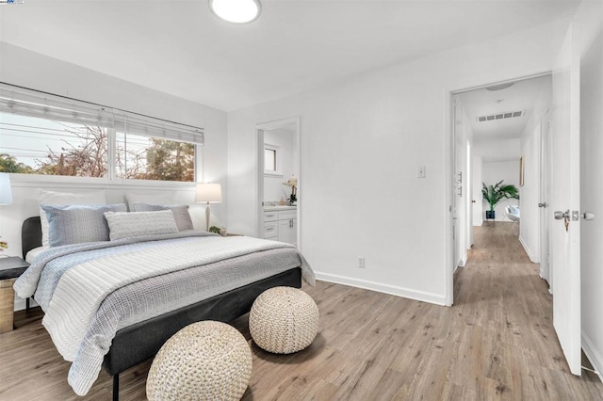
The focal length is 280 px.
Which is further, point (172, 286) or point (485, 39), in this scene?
point (485, 39)

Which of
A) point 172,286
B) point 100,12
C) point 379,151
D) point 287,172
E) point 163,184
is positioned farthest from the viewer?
point 287,172

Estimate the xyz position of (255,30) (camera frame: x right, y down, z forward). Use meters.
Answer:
(-0.38, -1.41, 2.36)

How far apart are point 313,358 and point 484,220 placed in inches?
464

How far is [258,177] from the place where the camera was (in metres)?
4.29

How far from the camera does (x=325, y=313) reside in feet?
8.30

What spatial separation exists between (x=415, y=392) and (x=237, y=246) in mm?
1560

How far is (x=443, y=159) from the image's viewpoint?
2721mm

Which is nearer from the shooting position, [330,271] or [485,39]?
[485,39]

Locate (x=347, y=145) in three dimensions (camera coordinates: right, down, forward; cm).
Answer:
(54, -65, 336)

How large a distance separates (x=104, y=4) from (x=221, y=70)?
1.19 metres

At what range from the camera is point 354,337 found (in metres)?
2.11

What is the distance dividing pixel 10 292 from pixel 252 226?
2.62m

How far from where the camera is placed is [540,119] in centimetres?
387

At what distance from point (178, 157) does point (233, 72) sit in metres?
1.55

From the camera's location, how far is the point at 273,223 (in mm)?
4844

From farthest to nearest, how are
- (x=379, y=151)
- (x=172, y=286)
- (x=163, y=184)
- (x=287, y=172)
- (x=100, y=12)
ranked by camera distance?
(x=287, y=172), (x=163, y=184), (x=379, y=151), (x=100, y=12), (x=172, y=286)

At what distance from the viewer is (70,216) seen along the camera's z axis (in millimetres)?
2473

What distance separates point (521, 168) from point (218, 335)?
7.64 meters

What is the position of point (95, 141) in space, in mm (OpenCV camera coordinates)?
(-2314, -662, 3201)

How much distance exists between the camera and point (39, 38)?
97.3 inches

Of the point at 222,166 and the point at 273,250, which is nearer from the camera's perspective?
the point at 273,250

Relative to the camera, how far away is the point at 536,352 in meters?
1.90
